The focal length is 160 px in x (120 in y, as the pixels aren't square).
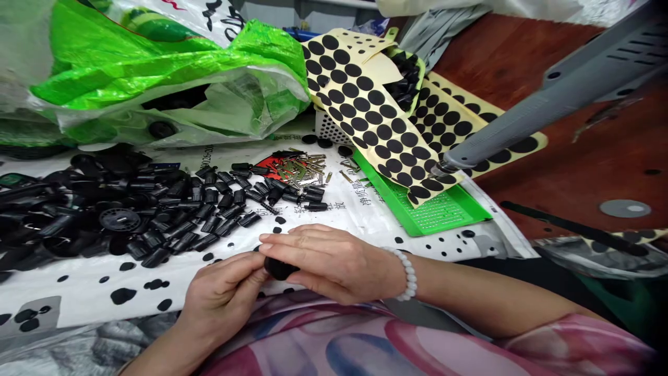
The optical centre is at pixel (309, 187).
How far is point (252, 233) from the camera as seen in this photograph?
0.242 meters

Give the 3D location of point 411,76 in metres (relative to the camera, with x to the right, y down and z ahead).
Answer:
(0.215, -0.310, 0.343)

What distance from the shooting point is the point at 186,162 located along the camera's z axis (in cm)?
31.8

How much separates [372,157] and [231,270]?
30.2 centimetres

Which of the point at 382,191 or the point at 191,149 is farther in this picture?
the point at 191,149

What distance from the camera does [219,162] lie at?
0.326 metres

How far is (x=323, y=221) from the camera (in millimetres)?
268

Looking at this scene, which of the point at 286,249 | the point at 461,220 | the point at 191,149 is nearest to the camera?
the point at 286,249

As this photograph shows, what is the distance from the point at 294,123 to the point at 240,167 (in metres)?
0.240

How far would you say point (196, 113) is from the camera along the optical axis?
287 mm

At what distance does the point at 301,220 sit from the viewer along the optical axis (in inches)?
10.49

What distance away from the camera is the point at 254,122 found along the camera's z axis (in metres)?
0.283

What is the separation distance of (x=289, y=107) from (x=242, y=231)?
0.262 meters

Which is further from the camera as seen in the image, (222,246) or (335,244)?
(222,246)

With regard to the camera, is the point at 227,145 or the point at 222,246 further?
the point at 227,145

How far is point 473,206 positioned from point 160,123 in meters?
0.585

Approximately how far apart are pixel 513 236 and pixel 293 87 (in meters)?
0.443

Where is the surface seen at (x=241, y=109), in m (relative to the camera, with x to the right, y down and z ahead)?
(-0.127, -0.189, 0.300)

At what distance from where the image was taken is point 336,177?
13.25 inches

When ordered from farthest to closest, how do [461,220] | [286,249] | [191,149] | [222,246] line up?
[191,149] > [461,220] > [222,246] > [286,249]

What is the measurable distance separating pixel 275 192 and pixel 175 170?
0.194 m

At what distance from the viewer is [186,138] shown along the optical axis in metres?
0.282

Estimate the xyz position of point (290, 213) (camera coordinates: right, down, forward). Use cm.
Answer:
(-3.3, 5.9, 27.3)
